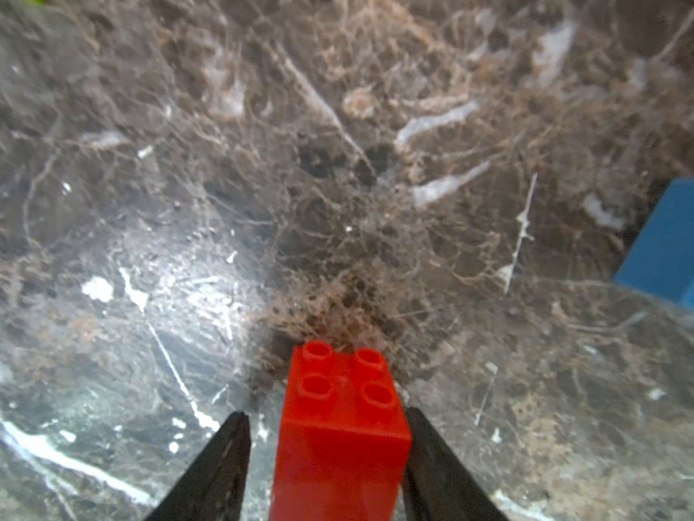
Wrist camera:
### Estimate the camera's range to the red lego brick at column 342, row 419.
7.4 cm.

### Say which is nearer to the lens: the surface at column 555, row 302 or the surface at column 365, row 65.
The surface at column 365, row 65.

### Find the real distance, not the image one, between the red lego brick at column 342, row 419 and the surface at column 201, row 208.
6.8 cm.

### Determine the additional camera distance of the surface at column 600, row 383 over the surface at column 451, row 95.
2.7 cm.

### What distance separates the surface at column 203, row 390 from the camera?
9.9 cm.

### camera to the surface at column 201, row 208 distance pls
8.5 cm.

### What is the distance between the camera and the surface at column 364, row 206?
8.9 cm.

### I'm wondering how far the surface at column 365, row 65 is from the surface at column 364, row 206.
3.5 cm.

